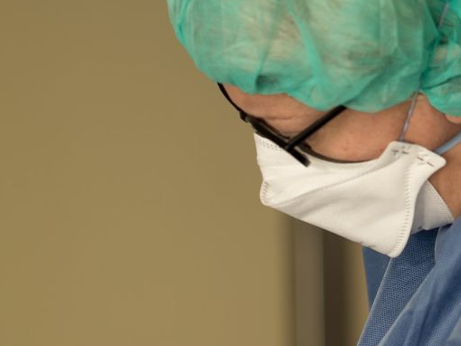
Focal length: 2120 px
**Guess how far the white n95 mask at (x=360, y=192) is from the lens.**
117.0 cm.

